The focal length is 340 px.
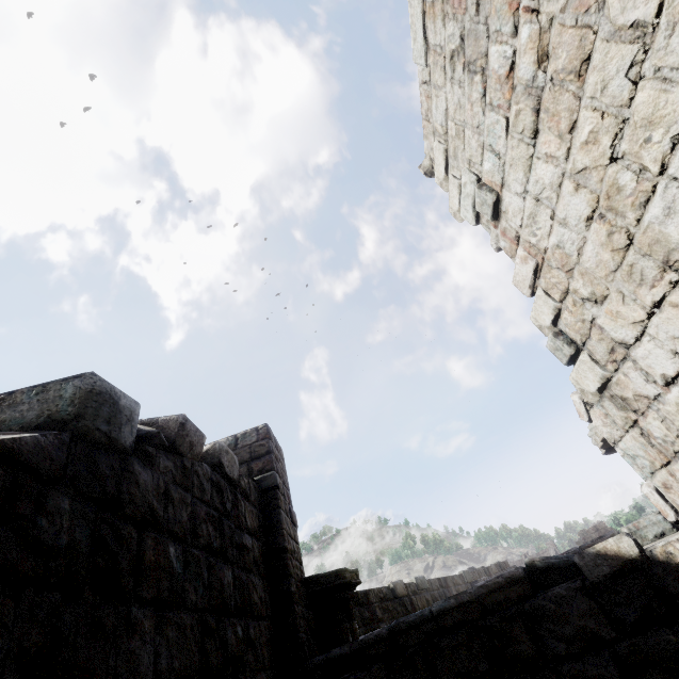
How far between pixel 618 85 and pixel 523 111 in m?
0.99

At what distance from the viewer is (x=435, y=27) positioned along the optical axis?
3.95 metres

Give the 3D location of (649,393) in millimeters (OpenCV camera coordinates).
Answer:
(2918, 512, 3213)

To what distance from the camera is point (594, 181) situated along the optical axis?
284 cm

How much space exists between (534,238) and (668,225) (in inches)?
58.0

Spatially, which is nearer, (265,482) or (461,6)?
(461,6)

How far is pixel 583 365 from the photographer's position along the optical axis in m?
3.87

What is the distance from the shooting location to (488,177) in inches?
165

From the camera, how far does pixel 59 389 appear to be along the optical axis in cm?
229

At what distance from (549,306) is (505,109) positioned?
2166 millimetres

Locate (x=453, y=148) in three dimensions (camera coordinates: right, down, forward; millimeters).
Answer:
(1558, -2606, 4667)

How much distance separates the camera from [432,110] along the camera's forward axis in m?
4.78

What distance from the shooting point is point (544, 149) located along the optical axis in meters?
3.19

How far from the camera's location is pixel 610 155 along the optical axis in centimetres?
261

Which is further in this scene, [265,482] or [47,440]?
[265,482]

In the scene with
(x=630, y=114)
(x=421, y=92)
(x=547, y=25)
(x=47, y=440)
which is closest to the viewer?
(x=47, y=440)

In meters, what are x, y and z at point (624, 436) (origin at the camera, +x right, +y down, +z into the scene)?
(3.17, 1.08, 3.81)

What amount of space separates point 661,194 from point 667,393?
5.74ft

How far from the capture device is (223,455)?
4.54 m

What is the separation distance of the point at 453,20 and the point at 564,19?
5.17 feet

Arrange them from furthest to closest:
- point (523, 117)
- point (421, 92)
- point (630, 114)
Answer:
point (421, 92), point (523, 117), point (630, 114)

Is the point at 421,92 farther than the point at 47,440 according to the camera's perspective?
Yes

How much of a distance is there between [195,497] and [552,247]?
4558 millimetres
